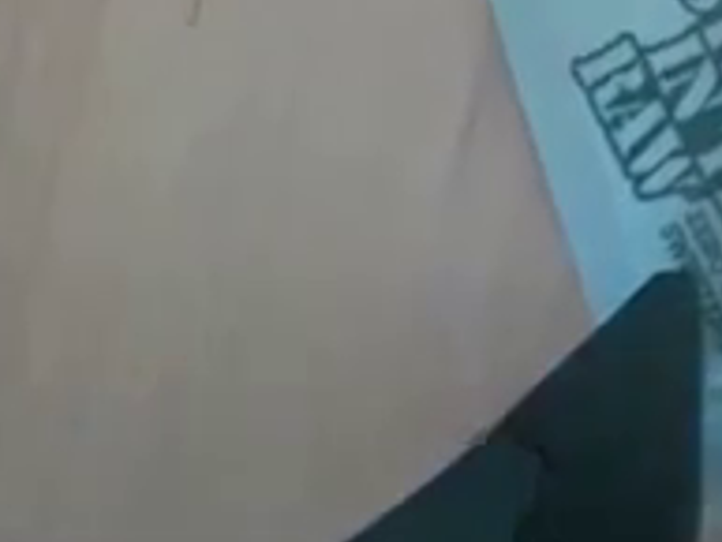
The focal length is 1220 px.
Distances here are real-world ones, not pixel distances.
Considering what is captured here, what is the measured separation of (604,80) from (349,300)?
0.101 ft

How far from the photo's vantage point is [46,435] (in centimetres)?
11.7

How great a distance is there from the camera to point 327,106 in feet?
0.38

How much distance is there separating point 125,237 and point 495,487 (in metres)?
0.06

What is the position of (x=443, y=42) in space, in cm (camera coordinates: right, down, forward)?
(0.8, -2.1, 11.5)

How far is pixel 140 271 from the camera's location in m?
0.12

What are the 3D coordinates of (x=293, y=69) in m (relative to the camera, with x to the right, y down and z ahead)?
(-0.006, -0.019, 0.117)

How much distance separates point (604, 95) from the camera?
111 mm

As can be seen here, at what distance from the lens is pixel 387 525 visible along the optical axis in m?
0.07

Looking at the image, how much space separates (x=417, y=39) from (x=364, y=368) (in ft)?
0.10

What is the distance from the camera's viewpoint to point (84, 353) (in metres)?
0.12

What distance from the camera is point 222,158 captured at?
0.383 ft

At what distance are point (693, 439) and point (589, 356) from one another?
1.6cm

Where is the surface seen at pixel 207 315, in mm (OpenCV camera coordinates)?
(-13, 4, 115)

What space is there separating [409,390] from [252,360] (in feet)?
0.05

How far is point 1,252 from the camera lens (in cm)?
12.0

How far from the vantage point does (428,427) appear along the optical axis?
0.364ft
